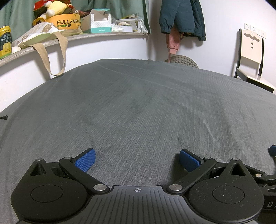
What's the camera depth reading for the spot at (x=36, y=73)? 36.3 cm from the camera.
I wonder if the spot at (x=104, y=117) is further away from the camera than the grey ribbed bedsheet seen at (x=138, y=103). Nope
How far back from the lens is the spot at (x=58, y=51)? Somewhere near 41.1 cm.
how far away is the dark teal jacket seen at (x=182, y=15) from the camera in this shot Maybe 79.3 cm.
Which is further off, the spot at (x=137, y=58) or the spot at (x=168, y=61)? The spot at (x=168, y=61) is further away.
Depth of the spot at (x=116, y=187) from the viewer? It's roughly 6.4 cm from the lens.
what is distance of the spot at (x=129, y=95) to the camera Depth: 28.0 cm.
Determine the distance from the dark teal jacket seen at (x=182, y=15) to the grey ribbed bedsheet seen at (x=138, y=103). Roughly 110.5 cm.
